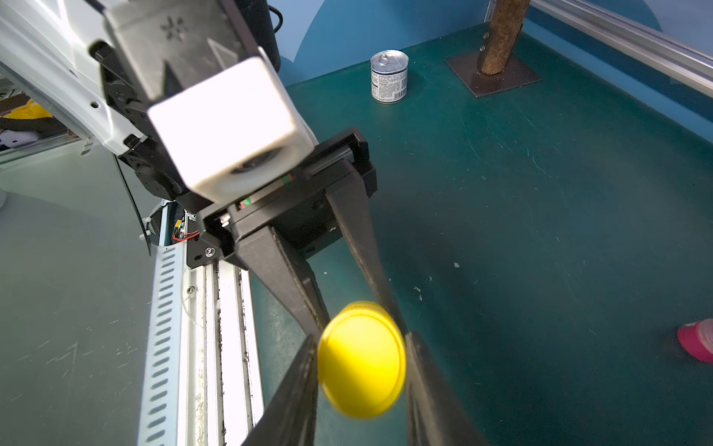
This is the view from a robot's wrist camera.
the depth move for the yellow lid located at (360, 352) to reach the tin can located at (390, 62), relative to the camera, is farther
Vertical direction of the yellow lid located at (360, 352) from the tin can located at (390, 62) in the frame: down
